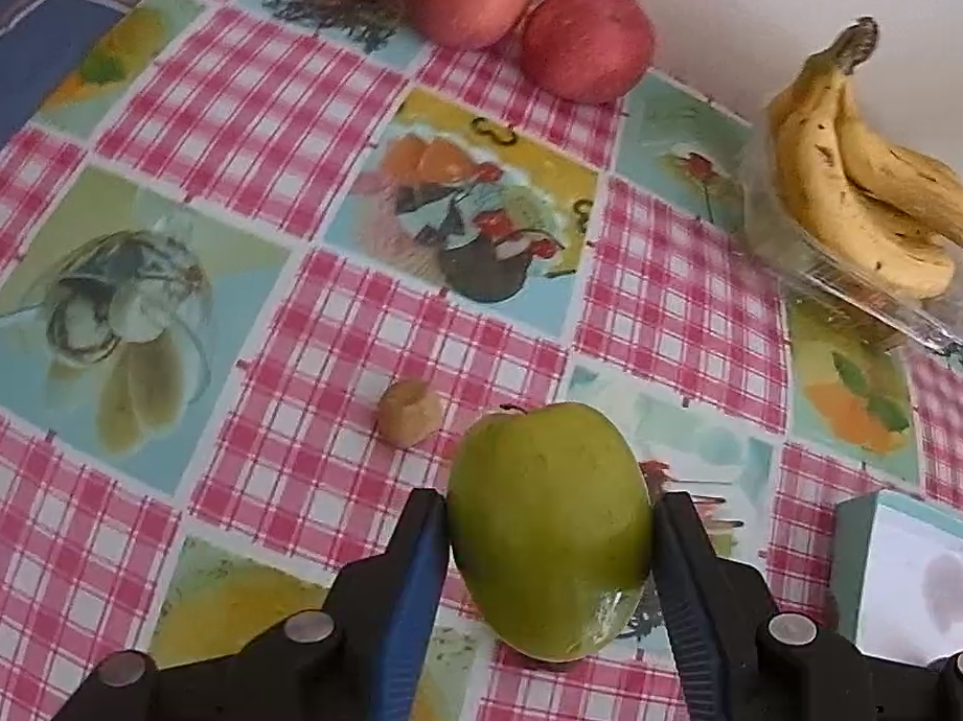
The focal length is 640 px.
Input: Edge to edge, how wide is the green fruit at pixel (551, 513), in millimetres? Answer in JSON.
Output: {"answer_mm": 35}
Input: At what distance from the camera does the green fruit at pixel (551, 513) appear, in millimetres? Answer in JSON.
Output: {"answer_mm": 102}
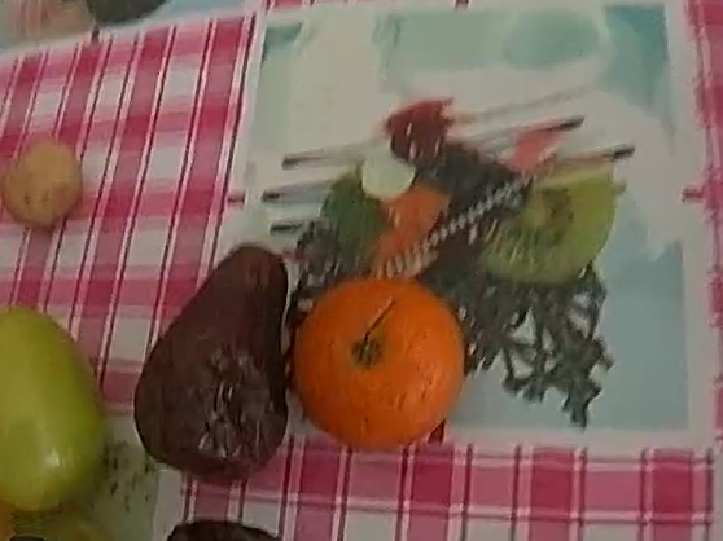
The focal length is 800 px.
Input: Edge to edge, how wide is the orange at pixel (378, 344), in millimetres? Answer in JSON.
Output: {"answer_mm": 35}
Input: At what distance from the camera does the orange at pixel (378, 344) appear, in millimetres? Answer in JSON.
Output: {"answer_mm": 157}
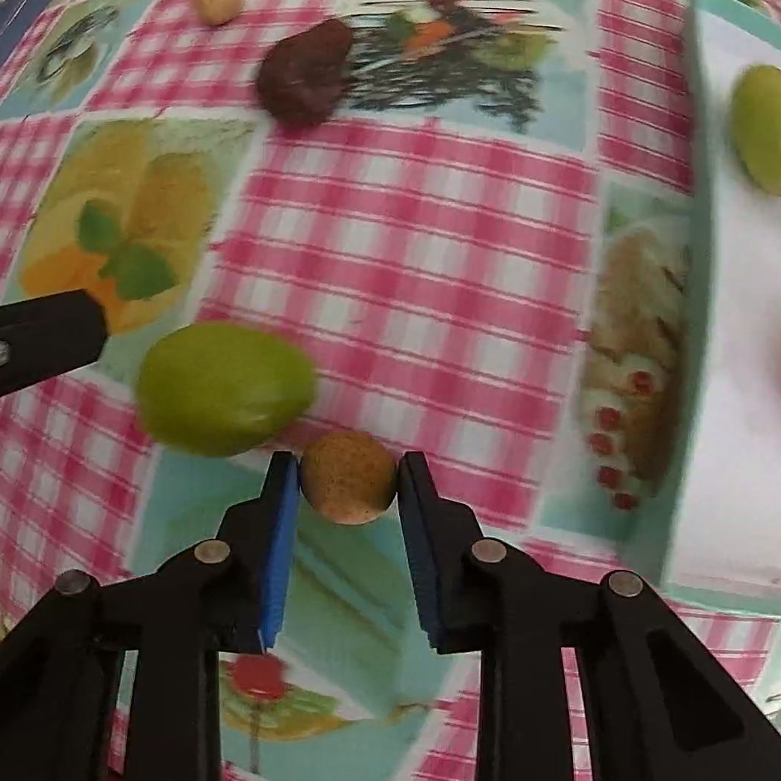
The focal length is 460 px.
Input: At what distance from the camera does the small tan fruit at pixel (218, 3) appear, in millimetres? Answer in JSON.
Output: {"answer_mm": 171}
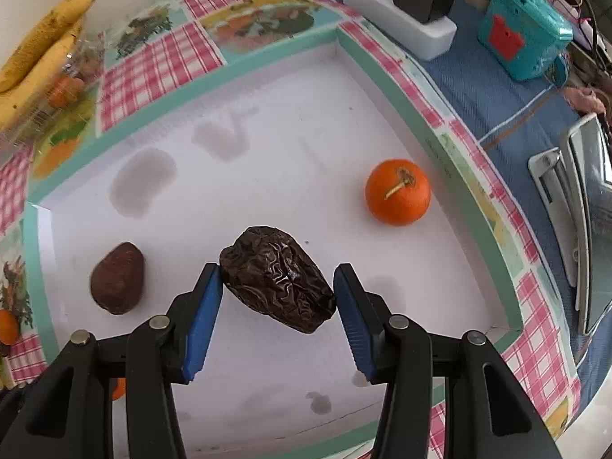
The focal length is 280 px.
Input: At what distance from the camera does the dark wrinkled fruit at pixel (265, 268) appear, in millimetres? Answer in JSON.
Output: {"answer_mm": 106}
